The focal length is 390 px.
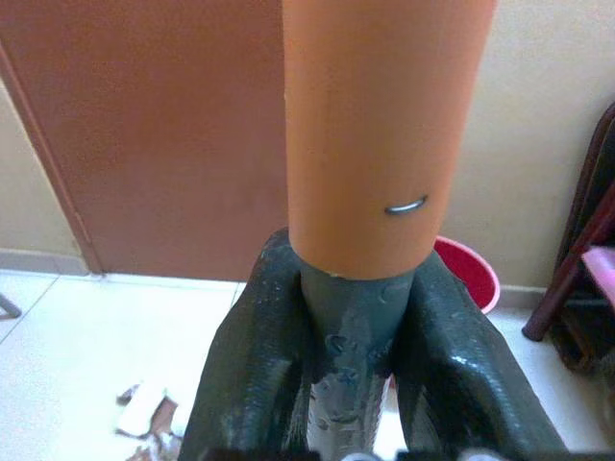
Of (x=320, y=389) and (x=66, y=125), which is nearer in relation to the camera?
(x=320, y=389)

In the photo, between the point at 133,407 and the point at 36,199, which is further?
the point at 36,199

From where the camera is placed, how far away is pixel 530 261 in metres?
1.026

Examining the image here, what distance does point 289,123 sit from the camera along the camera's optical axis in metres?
0.059

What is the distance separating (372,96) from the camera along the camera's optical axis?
5.3 centimetres

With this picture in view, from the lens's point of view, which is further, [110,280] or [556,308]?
[110,280]

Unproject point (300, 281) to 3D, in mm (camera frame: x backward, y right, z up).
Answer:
(-71, -2, -9)

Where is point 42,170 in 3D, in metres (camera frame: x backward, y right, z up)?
(-0.936, -0.653, 0.146)

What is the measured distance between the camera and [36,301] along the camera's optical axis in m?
1.067

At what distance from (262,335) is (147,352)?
1.004 meters

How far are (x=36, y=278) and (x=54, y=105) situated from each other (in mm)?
558

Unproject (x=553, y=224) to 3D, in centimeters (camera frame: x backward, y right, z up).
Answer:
(-95.1, 58.8, 1.6)

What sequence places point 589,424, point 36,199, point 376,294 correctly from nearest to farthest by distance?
point 376,294
point 589,424
point 36,199

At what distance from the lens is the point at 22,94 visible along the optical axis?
33.09 inches

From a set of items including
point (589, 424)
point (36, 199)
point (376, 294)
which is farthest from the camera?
point (36, 199)

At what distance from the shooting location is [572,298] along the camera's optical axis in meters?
0.889

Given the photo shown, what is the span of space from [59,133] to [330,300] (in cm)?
102.8

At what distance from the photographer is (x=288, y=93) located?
60mm

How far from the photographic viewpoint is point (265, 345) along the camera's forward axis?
59 mm

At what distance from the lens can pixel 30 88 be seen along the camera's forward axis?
0.834m

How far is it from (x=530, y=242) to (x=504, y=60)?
47.3 centimetres

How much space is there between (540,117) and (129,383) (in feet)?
3.487

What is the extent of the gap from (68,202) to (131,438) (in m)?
0.582
